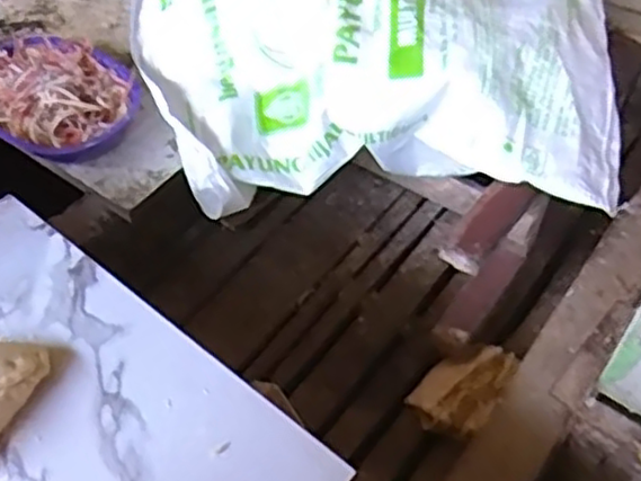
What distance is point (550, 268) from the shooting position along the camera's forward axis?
1.234 metres

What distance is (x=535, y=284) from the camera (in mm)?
1215

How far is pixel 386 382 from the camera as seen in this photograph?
1.114 m

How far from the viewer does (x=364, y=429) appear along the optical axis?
1.072 m

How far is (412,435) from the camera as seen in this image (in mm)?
1080

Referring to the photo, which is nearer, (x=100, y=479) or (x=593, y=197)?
(x=100, y=479)

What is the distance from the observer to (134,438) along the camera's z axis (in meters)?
0.653

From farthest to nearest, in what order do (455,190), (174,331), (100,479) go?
(455,190) → (174,331) → (100,479)

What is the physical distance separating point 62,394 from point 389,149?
56.2cm

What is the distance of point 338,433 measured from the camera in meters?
1.067

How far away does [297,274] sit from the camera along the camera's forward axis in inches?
48.33

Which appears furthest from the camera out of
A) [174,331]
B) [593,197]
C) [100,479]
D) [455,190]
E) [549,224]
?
[549,224]

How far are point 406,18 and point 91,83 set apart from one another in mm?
463

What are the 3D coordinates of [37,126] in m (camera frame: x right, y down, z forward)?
(-0.401, -0.161, 1.084)

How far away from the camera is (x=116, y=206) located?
108.1 centimetres

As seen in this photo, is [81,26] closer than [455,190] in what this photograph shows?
No

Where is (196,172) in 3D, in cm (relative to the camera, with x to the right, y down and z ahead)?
(-16.8, -9.2, 105.6)

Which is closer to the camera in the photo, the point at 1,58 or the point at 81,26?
the point at 1,58

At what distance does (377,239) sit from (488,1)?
1.307 ft

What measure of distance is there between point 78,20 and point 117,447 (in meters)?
0.964

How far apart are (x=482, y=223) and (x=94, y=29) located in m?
0.784

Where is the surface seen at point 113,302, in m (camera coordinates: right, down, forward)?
(-0.198, 0.059, 0.737)

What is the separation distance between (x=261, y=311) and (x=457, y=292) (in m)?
0.288
